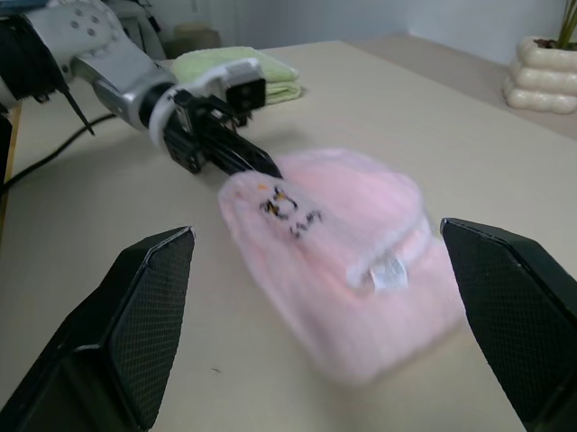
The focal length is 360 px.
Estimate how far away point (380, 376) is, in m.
0.193
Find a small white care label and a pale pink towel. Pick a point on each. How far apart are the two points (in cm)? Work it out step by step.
Small white care label: at (389, 276), depth ≈ 23.5 cm
Pale pink towel: at (335, 240), depth ≈ 23.9 cm
Difference across the image ≈ 4.2 cm
Depth difference = 23.9 - 23.5 = 0.4 cm
Distance = √(difference across the image² + depth difference²) = √(4.2² + 0.4²) = 4.2 cm
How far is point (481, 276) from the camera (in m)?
0.082
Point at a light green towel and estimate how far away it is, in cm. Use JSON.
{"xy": [283, 89], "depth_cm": 49.4}
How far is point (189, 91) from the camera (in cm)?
29.9
